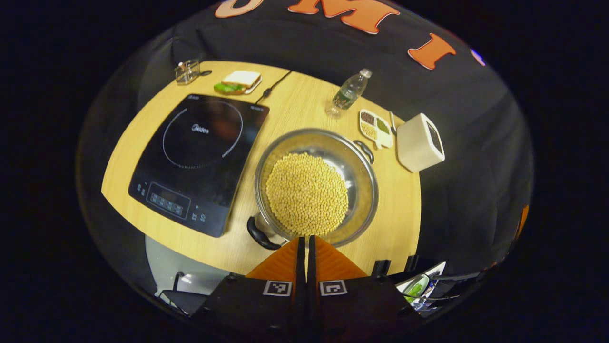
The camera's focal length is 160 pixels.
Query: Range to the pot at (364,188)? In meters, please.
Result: It's roughly 0.297m from the lens.
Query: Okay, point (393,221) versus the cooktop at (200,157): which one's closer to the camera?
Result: Going with the cooktop at (200,157).
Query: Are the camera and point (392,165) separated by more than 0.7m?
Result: no
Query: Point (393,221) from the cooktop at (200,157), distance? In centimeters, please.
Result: Roughly 47.2cm in a straight line.
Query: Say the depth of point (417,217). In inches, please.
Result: 14.7in.
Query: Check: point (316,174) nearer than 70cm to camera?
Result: yes
